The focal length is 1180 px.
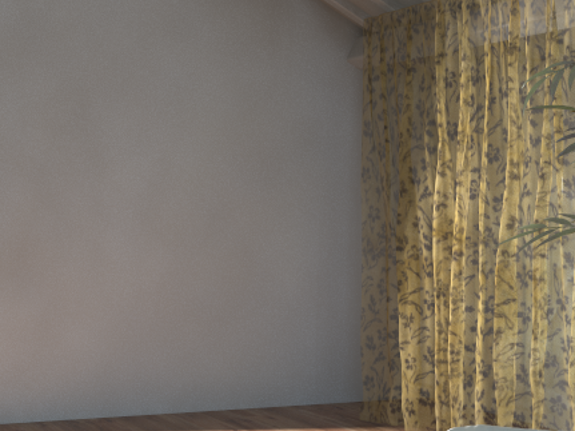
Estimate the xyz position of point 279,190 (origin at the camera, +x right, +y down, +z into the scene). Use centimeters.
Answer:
(-5, -17, 796)

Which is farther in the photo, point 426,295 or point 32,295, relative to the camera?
point 426,295

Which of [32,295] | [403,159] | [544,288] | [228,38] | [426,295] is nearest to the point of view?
[32,295]

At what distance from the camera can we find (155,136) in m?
7.56

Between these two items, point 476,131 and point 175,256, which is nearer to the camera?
point 175,256

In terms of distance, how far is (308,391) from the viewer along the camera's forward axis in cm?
808

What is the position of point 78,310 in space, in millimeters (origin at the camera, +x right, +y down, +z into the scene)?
(-1289, 580, 7345)

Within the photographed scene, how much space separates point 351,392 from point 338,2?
268 centimetres

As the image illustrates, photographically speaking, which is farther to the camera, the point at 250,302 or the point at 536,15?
the point at 536,15

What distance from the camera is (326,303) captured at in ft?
26.7

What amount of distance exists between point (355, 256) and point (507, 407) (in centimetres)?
1544

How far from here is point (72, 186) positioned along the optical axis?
732 centimetres

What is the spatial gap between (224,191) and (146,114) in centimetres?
74

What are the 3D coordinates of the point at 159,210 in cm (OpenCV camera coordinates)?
(-82, -4, 758)

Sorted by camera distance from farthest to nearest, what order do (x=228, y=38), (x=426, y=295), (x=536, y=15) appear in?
1. (x=426, y=295)
2. (x=536, y=15)
3. (x=228, y=38)

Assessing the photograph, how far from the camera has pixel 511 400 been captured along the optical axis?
22.6 metres

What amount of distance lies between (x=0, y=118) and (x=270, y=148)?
1808 mm

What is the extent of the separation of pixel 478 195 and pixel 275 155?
931 cm

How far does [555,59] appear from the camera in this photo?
2233 centimetres

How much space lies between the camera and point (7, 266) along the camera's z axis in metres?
7.15

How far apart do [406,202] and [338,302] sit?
17.4 m

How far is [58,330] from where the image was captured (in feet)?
23.9

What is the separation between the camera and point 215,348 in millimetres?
7762
